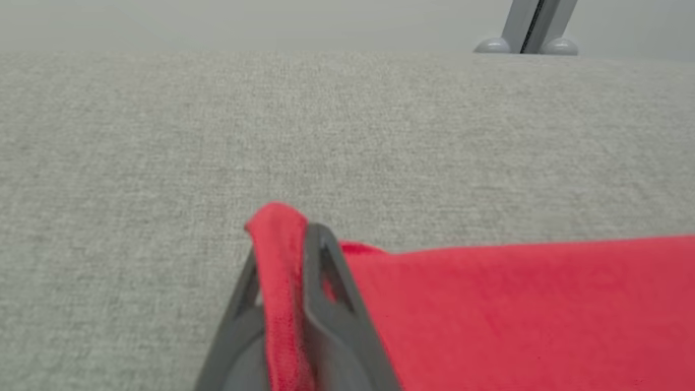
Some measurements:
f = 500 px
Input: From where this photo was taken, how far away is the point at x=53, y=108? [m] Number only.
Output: 0.179
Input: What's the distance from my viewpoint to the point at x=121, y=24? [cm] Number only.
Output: 48.3
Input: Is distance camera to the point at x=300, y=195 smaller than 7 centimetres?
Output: no
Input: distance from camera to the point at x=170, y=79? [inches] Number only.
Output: 8.0
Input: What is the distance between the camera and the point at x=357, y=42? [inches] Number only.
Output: 20.4
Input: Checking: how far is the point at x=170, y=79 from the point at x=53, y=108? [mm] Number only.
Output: 46
